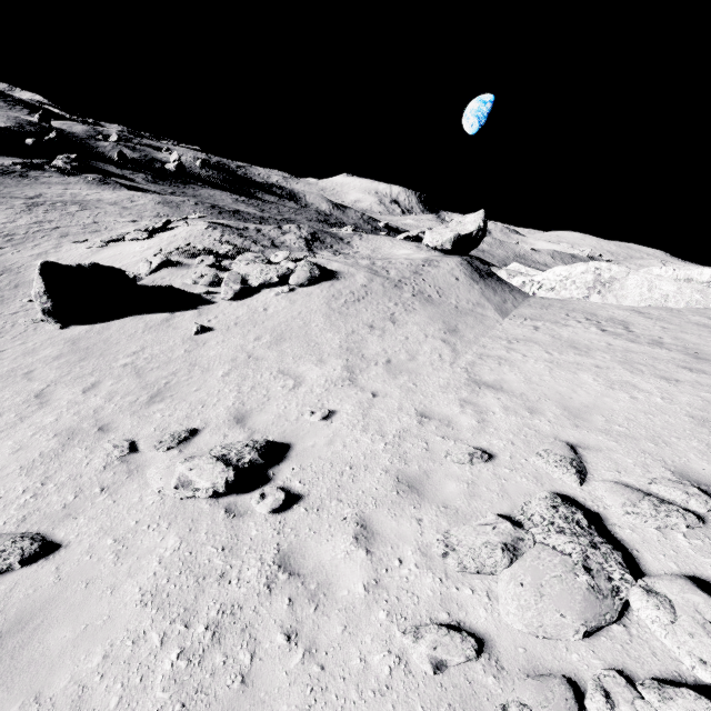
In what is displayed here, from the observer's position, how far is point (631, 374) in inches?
348

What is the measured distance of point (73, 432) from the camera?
7.51m

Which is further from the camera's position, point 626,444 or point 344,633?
point 626,444

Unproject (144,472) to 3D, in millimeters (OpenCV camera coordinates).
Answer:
(-3750, 2088, 6332)

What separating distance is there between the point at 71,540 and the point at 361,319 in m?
10.1

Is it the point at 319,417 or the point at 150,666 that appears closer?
the point at 150,666

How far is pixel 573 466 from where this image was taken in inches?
225

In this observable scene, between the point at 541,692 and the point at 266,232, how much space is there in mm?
28067

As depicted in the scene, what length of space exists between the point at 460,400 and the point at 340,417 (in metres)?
2.80

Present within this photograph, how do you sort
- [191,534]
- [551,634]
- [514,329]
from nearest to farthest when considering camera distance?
[551,634] < [191,534] < [514,329]

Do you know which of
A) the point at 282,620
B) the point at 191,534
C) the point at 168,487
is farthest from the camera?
the point at 168,487

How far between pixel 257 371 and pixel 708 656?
30.5ft

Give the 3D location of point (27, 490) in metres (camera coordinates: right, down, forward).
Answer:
(-5.56, 2.29, 6.02)

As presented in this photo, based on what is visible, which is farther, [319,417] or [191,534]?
[319,417]

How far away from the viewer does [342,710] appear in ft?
10.4

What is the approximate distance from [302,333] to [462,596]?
371 inches

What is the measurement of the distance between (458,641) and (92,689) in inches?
141

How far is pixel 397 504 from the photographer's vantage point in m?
5.34

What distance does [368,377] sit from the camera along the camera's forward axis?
9.35 metres

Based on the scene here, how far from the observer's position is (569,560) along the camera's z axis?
4.06 m

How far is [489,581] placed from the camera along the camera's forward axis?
414 cm

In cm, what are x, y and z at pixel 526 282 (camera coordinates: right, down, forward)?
(932, -398, 1944)

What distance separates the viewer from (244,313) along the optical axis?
1371 cm
